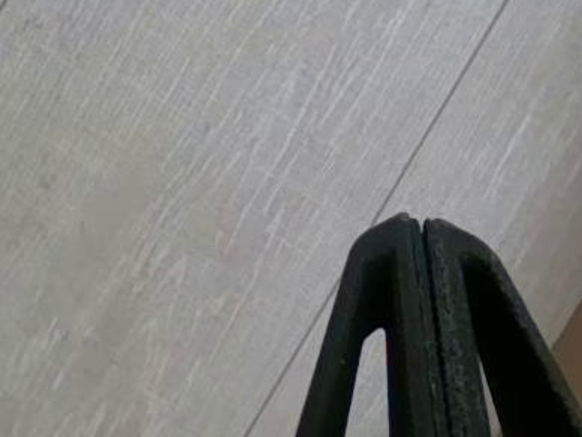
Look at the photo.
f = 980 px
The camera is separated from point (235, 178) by 48 cm.
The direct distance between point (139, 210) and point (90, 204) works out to 2 cm.
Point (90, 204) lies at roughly 47 cm from the camera.
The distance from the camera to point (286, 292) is 49 cm.
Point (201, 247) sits 48 cm from the camera.
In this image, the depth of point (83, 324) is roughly 47 cm.
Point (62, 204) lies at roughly 47 cm from the camera.
